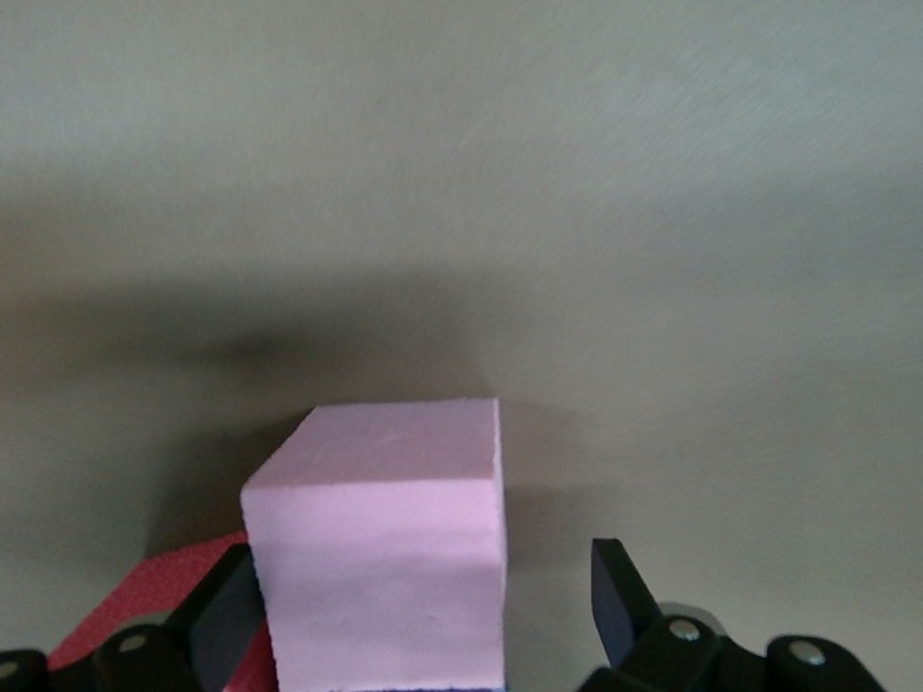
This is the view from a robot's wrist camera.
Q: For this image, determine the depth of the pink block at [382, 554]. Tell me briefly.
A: Its depth is about 0.128 metres.
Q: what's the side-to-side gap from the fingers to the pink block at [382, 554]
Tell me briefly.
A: Just about 0.008 metres to the left.
